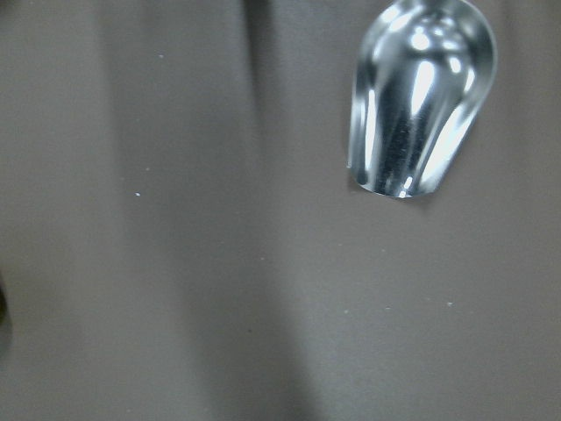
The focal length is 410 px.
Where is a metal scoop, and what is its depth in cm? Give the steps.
Pixel: (427, 60)
Endpoints: (355, 86), (479, 107)
Span in the image = sqrt((479 - 355)^2 + (107 - 86)^2) = 126 px
True span: about 9.5 cm
Depth = focal length * true span / span in the image = 410 * 9.5 / 126 = 30.9 cm
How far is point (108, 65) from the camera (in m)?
0.344
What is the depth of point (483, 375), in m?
0.335
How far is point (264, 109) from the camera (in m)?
0.337
